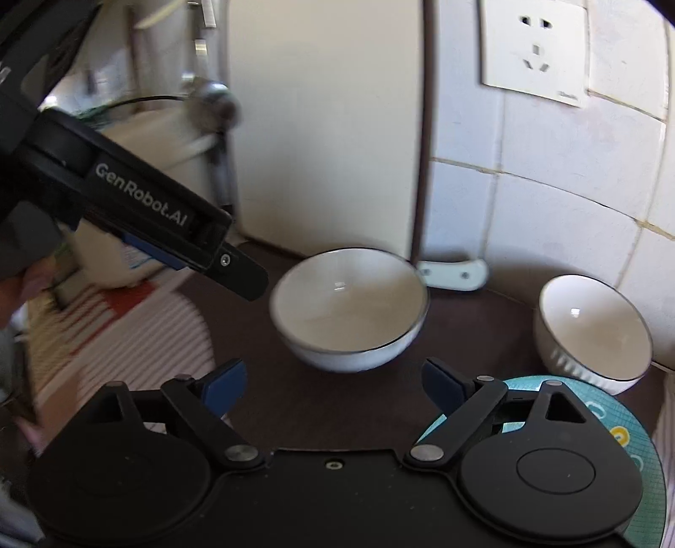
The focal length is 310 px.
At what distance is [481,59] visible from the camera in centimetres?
18.5

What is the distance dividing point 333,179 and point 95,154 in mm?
245

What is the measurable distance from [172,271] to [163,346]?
139 mm

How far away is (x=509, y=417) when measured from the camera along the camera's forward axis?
0.079 metres

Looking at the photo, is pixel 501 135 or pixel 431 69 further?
pixel 501 135

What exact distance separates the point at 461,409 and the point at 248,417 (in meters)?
0.194

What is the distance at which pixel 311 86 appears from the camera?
0.259 meters

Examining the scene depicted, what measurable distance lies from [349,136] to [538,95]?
0.571 ft

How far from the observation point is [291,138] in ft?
1.003

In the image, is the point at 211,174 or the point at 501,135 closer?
the point at 501,135

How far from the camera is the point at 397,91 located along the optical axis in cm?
21.5

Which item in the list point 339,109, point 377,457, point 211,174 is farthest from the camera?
point 211,174

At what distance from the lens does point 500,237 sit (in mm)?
278

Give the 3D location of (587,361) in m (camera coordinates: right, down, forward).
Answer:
(0.210, 0.058, 0.193)

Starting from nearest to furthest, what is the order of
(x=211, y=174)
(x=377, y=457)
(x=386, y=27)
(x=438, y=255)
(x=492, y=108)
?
(x=377, y=457) → (x=386, y=27) → (x=492, y=108) → (x=438, y=255) → (x=211, y=174)

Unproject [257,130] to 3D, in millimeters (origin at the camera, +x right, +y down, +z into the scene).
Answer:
(-89, -190, 328)

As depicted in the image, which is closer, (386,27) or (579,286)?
(386,27)

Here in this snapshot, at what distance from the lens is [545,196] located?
0.739 ft

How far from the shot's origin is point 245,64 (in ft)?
0.950

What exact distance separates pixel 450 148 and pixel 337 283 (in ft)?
0.548

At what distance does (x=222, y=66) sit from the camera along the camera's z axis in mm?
320

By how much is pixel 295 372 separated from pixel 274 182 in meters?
0.223

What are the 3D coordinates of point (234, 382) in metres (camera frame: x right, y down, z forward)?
(-0.037, 0.034, 0.111)
